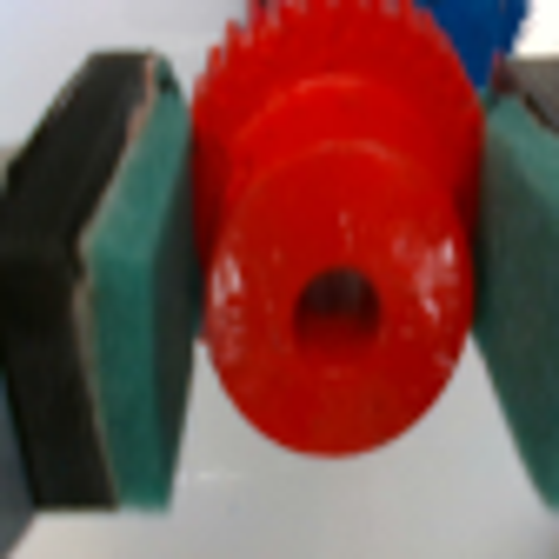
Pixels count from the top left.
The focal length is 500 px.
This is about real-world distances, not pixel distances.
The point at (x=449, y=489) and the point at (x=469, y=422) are 0.067 m apart.
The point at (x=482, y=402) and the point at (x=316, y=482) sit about 0.141 m from each other.
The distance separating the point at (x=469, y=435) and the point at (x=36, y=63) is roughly 0.416 m.
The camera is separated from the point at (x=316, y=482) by 0.370 m.
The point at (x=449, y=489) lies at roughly 0.378 m from the camera.
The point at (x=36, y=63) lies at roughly 0.304 m from the camera.
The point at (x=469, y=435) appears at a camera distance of 0.360 m.
